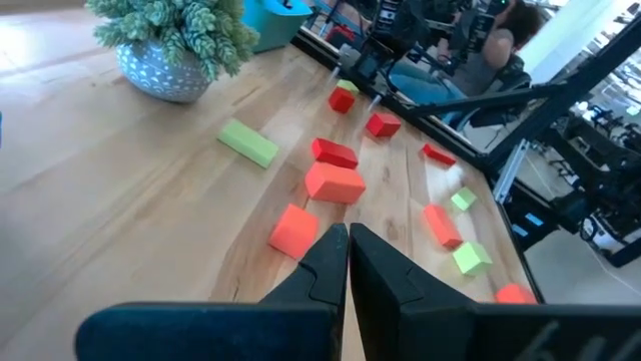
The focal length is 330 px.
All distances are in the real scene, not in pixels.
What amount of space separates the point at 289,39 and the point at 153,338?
68.5 centimetres

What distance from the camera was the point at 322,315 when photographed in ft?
0.116

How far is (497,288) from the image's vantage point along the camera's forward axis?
1.407 ft

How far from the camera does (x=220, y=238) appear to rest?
0.260 metres

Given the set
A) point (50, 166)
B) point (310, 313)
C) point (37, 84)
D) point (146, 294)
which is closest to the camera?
point (310, 313)

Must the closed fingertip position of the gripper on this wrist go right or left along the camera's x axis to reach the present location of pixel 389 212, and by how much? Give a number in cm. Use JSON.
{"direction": "right", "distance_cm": 7.6}

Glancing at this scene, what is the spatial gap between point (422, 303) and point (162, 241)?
8.64 inches

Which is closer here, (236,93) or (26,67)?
(26,67)

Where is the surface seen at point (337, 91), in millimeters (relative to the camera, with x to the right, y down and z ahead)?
(25, -158, 560)

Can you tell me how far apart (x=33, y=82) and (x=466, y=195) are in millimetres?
592

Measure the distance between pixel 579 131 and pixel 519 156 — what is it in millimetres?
265

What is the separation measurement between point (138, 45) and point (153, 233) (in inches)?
6.79

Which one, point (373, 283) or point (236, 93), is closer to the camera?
point (373, 283)

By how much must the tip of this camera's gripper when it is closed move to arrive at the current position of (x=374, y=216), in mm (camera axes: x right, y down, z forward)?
(53, 21, 288)

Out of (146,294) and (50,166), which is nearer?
(146,294)

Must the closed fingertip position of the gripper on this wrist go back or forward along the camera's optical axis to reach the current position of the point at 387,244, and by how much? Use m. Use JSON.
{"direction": "back", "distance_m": 0.023}

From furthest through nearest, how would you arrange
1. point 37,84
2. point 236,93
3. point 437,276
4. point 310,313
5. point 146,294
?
point 236,93 → point 437,276 → point 37,84 → point 146,294 → point 310,313

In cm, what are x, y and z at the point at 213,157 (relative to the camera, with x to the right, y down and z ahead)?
(-10.8, -2.5, 32.0)

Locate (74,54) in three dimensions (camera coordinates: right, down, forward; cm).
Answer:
(-24.6, -12.8, 31.8)

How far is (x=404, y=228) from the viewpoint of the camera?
412 mm

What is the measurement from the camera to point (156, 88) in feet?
1.030

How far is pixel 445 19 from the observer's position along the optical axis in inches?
20.12

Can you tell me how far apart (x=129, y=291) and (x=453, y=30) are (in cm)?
54.9

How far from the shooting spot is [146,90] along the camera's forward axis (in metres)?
0.317

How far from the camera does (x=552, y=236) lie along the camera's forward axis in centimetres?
82.4

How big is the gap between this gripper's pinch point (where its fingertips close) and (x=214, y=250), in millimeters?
171

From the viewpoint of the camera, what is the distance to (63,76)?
29.0 centimetres
